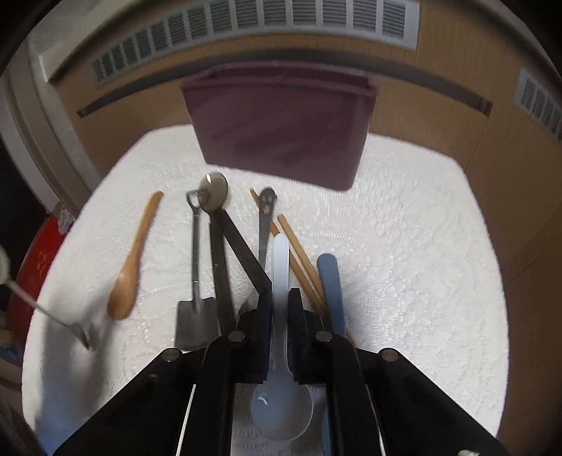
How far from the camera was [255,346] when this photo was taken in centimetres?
7.7

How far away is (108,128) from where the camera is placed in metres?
0.35

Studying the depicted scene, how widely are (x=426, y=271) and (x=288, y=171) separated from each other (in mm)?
161

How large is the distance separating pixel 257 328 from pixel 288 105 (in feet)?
0.52

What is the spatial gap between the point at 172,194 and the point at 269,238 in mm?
129

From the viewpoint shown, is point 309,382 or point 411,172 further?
point 411,172

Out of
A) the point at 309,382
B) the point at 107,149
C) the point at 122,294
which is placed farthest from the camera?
the point at 107,149

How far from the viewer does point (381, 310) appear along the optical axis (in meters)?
0.14

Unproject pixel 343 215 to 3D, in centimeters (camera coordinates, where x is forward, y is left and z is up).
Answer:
(18.8, -5.7, 2.0)

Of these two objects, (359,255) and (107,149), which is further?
(107,149)

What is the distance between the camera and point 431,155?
0.25 m

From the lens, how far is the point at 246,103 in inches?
6.29

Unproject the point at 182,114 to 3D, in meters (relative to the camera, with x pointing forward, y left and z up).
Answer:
(0.315, 0.176, 0.224)

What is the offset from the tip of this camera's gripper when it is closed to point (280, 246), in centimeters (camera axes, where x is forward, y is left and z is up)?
(0.7, 0.0, 3.1)

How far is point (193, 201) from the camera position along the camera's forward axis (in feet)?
0.69

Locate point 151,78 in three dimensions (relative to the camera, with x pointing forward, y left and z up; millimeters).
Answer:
(259, 232, 291)

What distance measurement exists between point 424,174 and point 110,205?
0.41 m

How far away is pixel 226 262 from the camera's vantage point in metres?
0.17

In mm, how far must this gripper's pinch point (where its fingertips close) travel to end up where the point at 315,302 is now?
29

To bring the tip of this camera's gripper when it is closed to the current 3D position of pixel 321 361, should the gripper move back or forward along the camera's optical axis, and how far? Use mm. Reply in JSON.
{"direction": "back", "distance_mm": 57}

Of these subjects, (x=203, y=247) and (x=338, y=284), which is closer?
(x=338, y=284)

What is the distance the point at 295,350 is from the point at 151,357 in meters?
0.12

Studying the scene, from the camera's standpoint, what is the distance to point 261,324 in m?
0.09

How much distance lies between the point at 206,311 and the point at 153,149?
0.29 meters

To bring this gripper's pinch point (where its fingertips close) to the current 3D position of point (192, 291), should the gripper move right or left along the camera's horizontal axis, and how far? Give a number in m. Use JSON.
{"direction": "left", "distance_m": 0.068}

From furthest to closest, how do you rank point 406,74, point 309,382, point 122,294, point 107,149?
point 107,149, point 406,74, point 122,294, point 309,382

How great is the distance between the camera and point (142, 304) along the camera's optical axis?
0.480 feet
